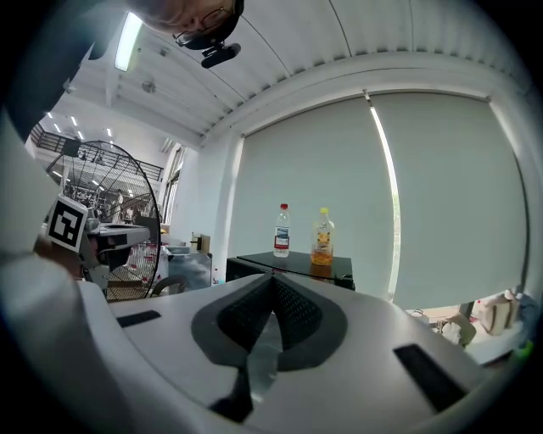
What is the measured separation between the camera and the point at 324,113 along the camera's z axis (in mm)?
1147

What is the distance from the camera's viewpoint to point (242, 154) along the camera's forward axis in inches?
71.31

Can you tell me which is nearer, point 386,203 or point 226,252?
point 386,203

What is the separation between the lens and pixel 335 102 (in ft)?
3.54

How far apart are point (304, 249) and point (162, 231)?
357.5cm

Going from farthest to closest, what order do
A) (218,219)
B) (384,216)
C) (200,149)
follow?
(200,149) > (218,219) > (384,216)

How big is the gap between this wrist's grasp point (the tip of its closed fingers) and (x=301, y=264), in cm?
34.1

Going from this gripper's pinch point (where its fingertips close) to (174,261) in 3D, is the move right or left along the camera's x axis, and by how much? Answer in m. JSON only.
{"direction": "left", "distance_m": 1.012}

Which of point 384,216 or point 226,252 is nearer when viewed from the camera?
point 384,216

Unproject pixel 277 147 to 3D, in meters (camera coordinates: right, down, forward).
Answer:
(0.046, -0.763, 1.435)

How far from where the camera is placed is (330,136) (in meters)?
1.08

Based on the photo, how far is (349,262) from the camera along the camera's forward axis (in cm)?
45.2

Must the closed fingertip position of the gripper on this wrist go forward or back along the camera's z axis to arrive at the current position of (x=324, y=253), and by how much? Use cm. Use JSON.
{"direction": "forward", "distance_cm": 30.4}

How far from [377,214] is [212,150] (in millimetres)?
2442

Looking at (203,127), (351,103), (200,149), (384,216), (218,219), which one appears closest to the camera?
(384,216)

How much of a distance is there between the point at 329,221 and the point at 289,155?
3.575 ft

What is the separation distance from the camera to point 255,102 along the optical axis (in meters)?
1.42

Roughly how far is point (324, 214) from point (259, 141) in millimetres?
1583

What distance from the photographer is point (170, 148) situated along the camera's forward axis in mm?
5173

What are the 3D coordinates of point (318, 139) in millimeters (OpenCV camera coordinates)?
(446, -727, 1150)

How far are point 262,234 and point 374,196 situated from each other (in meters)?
1.10

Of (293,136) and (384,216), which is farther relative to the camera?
(293,136)

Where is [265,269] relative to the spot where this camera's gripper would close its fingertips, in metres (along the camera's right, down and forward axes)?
(-0.018, 0.112, 0.240)

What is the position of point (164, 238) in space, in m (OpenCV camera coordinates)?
(-2.427, 0.590, 2.306)

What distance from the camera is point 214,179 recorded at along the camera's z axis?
173.0 centimetres

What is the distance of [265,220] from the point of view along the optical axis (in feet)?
4.49

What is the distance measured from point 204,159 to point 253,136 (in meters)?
1.03
